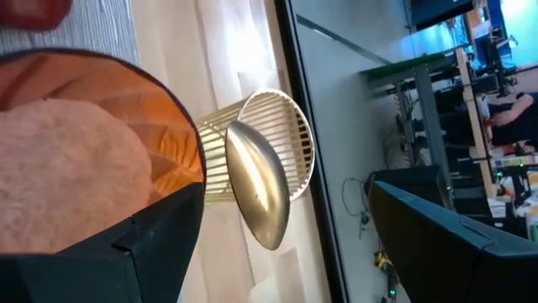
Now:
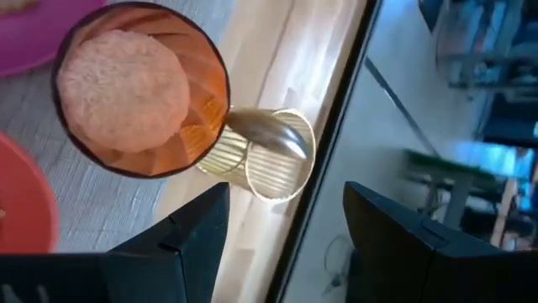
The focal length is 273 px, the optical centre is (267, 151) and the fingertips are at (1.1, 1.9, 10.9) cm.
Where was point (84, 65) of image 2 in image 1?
out of view
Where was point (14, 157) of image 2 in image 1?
out of view
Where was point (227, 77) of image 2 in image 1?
[173, 96]
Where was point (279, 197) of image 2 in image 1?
[295, 191]
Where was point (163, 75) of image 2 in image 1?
[95, 136]
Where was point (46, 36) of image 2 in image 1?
out of view
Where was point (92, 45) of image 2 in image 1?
out of view
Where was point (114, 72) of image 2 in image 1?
[26, 170]
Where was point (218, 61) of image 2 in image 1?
[151, 83]
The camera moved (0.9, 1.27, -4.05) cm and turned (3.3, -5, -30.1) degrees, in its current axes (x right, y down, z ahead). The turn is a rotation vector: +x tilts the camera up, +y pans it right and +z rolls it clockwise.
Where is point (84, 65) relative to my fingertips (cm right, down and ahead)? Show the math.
In image 1: out of view, so can't triangulate
Depth ≈ 14.7 cm
Right of the camera ≈ -10.0 cm
Down from the camera ≈ -4.7 cm
Offset = (right, down, depth) - fingertips = (-10.0, -4.7, 14.7) - (1.1, 1.9, 10.9) = (-11.1, -6.6, 3.8) cm
Would closing now pinch that exact spot? no
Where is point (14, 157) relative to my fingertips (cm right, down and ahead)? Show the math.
In image 1: out of view, so can't triangulate
Depth ≈ 14.5 cm
Right of the camera ≈ -13.6 cm
Down from the camera ≈ 0.3 cm
Offset = (right, down, depth) - fingertips = (-13.6, 0.3, 14.5) - (1.1, 1.9, 10.9) = (-14.7, -1.6, 3.6) cm
Would closing now pinch that exact spot? no
